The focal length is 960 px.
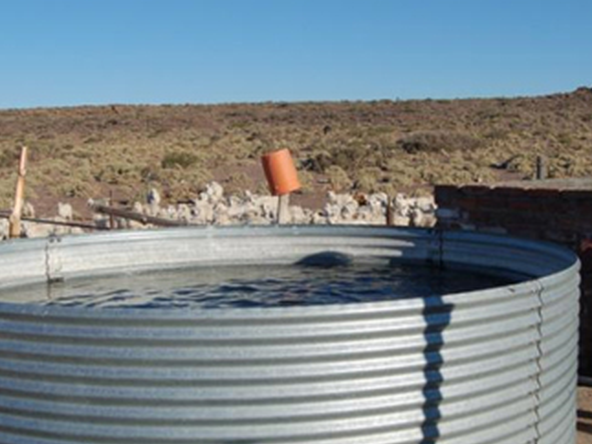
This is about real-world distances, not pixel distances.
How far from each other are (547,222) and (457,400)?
3.41 m

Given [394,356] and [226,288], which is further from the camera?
[226,288]

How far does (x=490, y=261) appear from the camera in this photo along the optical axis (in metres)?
6.77

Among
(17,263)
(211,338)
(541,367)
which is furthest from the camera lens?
(17,263)

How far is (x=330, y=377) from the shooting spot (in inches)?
154

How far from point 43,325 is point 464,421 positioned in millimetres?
1836

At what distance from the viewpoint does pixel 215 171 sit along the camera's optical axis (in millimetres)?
35725

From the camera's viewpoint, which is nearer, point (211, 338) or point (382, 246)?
point (211, 338)

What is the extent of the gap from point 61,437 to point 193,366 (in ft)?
2.16

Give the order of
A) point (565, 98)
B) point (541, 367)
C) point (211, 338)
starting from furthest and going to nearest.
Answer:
1. point (565, 98)
2. point (541, 367)
3. point (211, 338)

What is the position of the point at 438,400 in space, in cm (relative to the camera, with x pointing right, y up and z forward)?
(62, -77, 412)

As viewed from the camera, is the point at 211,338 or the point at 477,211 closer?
the point at 211,338

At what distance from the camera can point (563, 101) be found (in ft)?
220

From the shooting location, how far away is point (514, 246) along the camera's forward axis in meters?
6.27

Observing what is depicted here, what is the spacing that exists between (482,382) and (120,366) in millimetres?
1580

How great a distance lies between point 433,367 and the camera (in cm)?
410

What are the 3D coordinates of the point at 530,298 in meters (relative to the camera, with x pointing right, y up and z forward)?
(1.09, -0.35, 4.43)

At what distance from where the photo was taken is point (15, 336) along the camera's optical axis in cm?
403

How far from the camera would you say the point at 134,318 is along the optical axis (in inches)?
151

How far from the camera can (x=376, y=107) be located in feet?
231

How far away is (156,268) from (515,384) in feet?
12.9

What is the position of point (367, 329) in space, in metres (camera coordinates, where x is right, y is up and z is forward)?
(0.29, -0.44, 3.93)

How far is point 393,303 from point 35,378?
4.94ft
